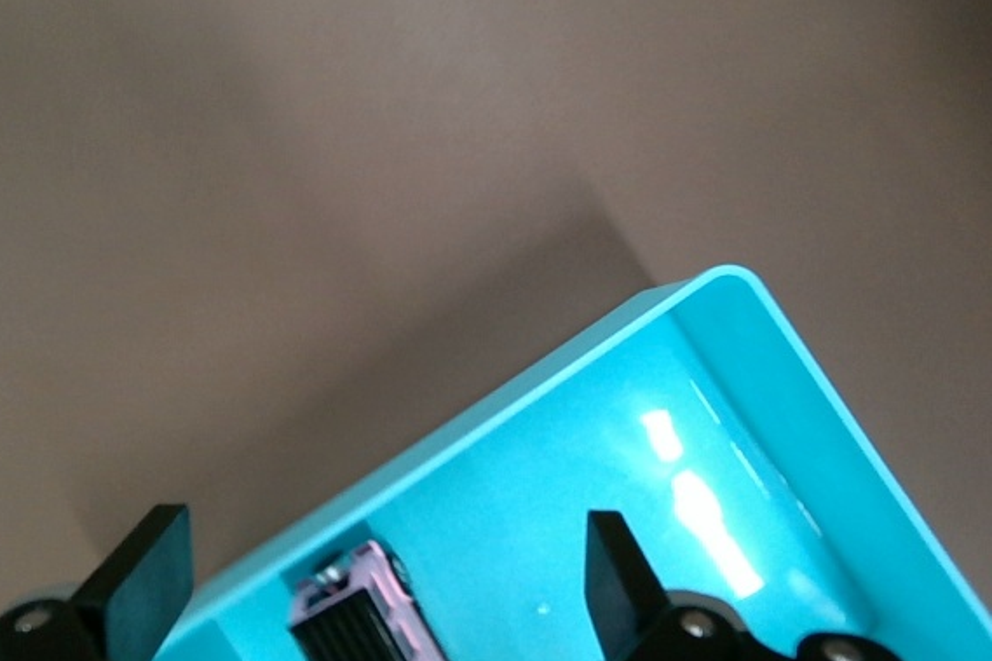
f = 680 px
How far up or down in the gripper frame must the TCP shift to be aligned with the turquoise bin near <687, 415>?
down by 1.4 inches
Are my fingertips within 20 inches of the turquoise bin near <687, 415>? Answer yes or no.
yes
